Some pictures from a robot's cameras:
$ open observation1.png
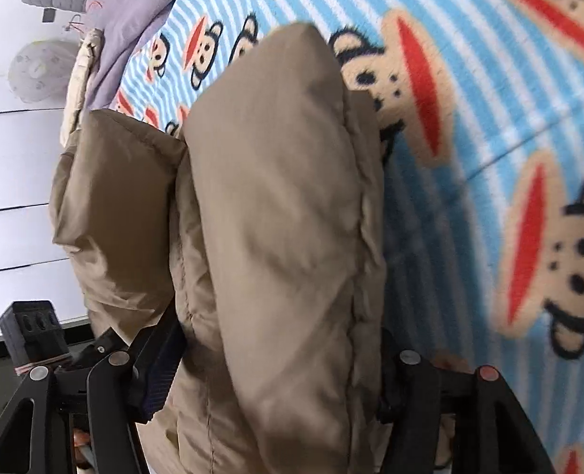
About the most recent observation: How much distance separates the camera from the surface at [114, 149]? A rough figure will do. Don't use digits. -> Eight centimetres.
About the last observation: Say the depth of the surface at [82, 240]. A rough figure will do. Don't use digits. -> Eight centimetres.
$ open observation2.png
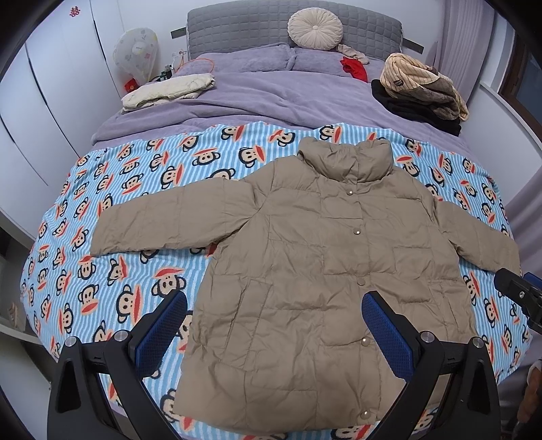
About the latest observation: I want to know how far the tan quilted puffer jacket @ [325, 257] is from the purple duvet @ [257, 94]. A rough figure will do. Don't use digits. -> Sixty-nine centimetres.
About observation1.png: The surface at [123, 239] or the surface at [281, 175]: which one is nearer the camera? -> The surface at [281, 175].
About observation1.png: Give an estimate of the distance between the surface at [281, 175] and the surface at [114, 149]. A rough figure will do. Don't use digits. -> Six centimetres.
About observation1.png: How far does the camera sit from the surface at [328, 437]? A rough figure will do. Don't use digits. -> Six centimetres.
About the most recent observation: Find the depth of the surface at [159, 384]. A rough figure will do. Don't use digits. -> Twenty-four centimetres.
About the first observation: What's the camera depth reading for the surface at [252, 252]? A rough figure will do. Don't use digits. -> Seven centimetres.
